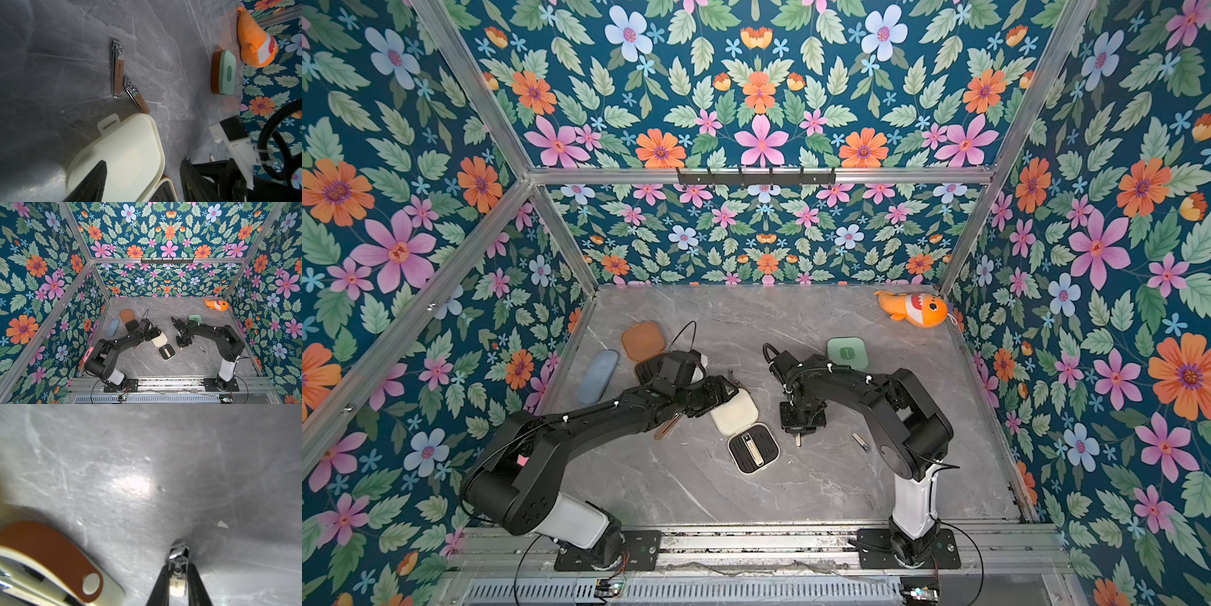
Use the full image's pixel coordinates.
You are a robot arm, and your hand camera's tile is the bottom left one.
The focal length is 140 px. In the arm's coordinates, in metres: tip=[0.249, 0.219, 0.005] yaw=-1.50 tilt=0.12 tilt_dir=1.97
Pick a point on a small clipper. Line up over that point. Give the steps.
Small clipper: at (177, 553)
Going straight down, the gripper lands at: (172, 574)
Offset right in the image ≈ 0.004 m
Offset up in the image ≈ 0.022 m
Image right, in the arm's axes = (cos(yaw), sin(yaw)) = (cos(-1.50), sin(-1.50)) = (0.071, -0.997)
Image up, in the arm's axes = (-sin(yaw), cos(yaw)) = (0.997, 0.071)
Move = offset right × image right + offset up × image up = 0.004 × (0.071, -0.997) + 0.022 × (0.997, 0.071) = (0.022, -0.002) m
Goal = tip + move = (0.249, 0.219) + (0.022, -0.002) = (0.271, 0.217) m
Length of the move = √(0.022² + (-0.002)²) = 0.022 m
Lined up before the move (within 0.02 m)? 0.022 ≥ 0.02, so no
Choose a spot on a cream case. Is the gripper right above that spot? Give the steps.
Cream case: at (112, 594)
Going straight down, the gripper lands at: (172, 574)
Offset right in the image ≈ -0.046 m
Offset up in the image ≈ -0.024 m
Image right, in the arm's axes = (cos(yaw), sin(yaw)) = (cos(-1.50), sin(-1.50)) = (0.071, -0.997)
Image up, in the arm's axes = (-sin(yaw), cos(yaw)) = (0.997, 0.071)
Move = offset right × image right + offset up × image up = -0.046 × (0.071, -0.997) + (-0.024) × (0.997, 0.071) = (-0.027, 0.044) m
Goal = tip + move = (0.249, 0.219) + (-0.027, 0.044) = (0.222, 0.263) m
Length of the move = √((-0.027)² + 0.044²) = 0.052 m
Lined up (within 0.02 m)? 0.052 ≥ 0.02, so no
